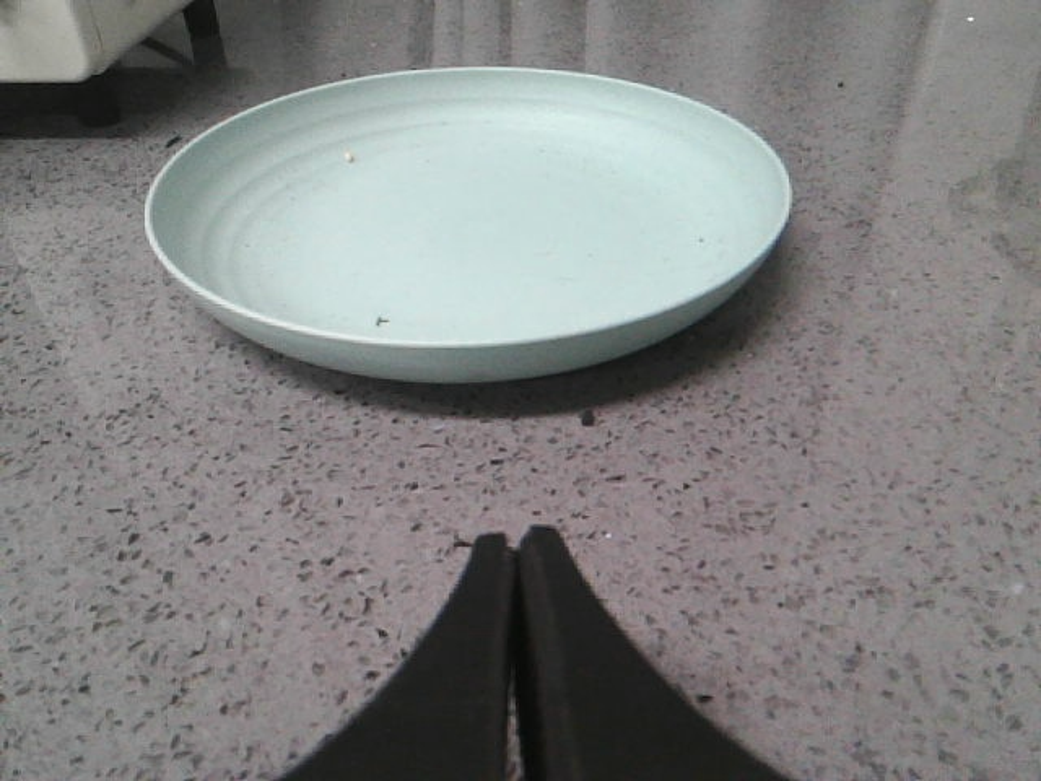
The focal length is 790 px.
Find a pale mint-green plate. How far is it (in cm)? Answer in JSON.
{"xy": [464, 213], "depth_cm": 28.6}
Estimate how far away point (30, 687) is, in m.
0.147
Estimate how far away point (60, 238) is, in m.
0.281
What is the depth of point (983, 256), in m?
0.267
